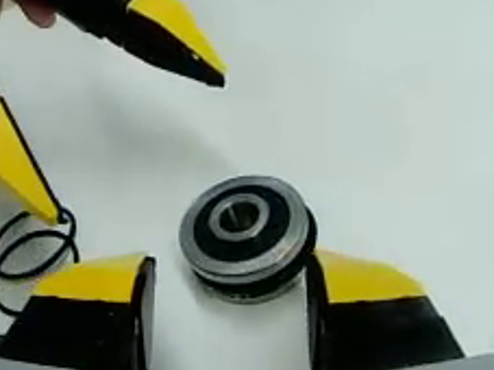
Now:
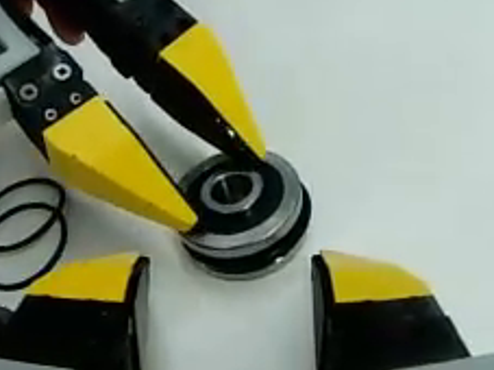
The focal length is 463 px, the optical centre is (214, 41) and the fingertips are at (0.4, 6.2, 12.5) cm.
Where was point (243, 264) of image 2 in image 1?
[250, 289]
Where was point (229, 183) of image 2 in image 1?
[236, 211]
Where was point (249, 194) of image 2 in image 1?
[256, 222]
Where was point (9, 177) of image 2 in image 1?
[20, 205]
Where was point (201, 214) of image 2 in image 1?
[209, 242]
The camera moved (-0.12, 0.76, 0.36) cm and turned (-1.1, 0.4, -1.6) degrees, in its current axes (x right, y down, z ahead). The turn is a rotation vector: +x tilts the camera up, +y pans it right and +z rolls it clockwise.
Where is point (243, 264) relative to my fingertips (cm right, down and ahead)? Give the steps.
Match in image 1: (250, 289)
Lens distortion: too large to triangulate
Depth ≈ 12.4 cm
Right of the camera ≈ 0.8 cm
Down from the camera ≈ 6.5 cm
From the fingertips = (right, down, depth) - fingertips = (0.8, 6.5, 12.4) - (0.4, 6.2, 12.5) = (0.4, 0.3, -0.1) cm
Between the fingers? yes
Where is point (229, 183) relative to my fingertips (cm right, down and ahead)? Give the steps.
Match in image 1: (236, 211)
Lens distortion: too large to triangulate
Depth ≈ 13.9 cm
Right of the camera = (x - centre x) · depth / focal length = (229 - 214) · 13.9 / 463 = 0.5 cm
Down from the camera = (y - centre y) · depth / focal length = (183 - 41) · 13.9 / 463 = 4.3 cm
From the fingertips = (right, down, depth) - fingertips = (0.5, 4.3, 13.9) - (0.4, 6.2, 12.5) = (0.1, -1.9, 1.4) cm
Between the fingers? maybe
